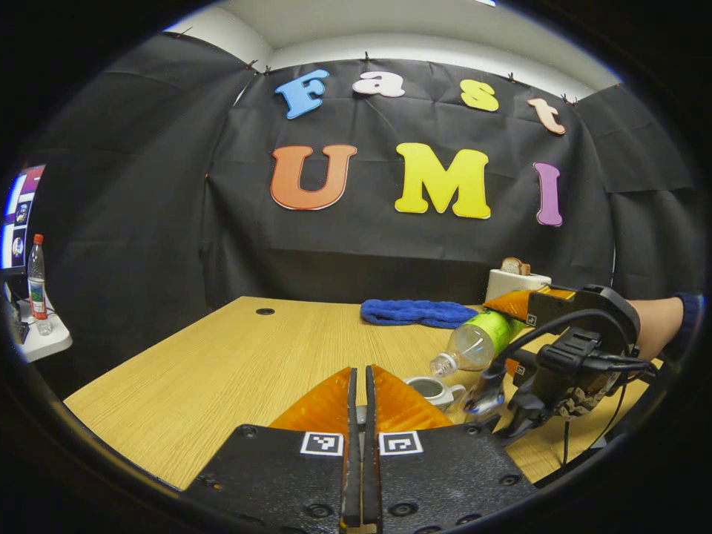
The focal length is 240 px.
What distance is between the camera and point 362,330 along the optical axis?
0.538 meters

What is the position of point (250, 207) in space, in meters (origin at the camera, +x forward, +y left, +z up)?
(0.756, 0.373, 0.241)

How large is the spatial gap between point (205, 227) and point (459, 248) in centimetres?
90.4

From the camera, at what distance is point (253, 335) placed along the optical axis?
1.480 feet

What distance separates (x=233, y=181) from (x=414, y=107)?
2.604ft

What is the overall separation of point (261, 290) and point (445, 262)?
2.084 ft

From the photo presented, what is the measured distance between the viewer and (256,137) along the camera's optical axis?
76.1 cm

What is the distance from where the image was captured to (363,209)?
756 millimetres

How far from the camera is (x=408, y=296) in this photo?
75.8cm

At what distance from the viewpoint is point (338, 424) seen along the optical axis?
0.256ft

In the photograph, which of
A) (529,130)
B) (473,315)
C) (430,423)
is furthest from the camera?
(529,130)

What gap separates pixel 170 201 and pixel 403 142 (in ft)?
2.819

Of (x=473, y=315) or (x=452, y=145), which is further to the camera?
(x=452, y=145)

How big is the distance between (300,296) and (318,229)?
25.9cm

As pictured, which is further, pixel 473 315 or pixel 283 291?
pixel 283 291

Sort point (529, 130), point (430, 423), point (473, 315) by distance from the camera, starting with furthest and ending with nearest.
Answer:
point (529, 130), point (473, 315), point (430, 423)

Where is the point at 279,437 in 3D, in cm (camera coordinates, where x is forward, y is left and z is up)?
(6.1, 2.8, -6.9)

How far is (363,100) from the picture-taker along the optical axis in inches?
30.14

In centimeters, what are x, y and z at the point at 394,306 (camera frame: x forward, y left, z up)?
(62.6, -10.3, -12.2)

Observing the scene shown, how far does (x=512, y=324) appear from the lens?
0.717ft

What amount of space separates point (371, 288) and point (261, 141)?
772 millimetres

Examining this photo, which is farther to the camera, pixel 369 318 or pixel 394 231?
pixel 394 231

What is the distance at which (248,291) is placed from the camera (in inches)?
30.91
